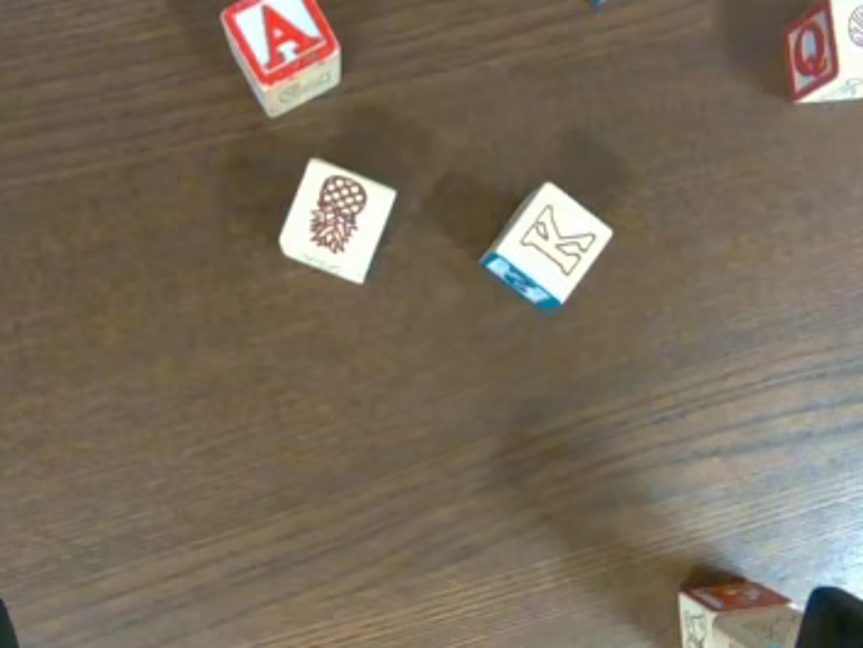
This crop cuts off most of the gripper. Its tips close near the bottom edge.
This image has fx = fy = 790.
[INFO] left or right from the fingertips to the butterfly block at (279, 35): left
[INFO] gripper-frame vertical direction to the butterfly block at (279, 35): up
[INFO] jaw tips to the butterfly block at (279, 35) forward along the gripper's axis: 212 mm
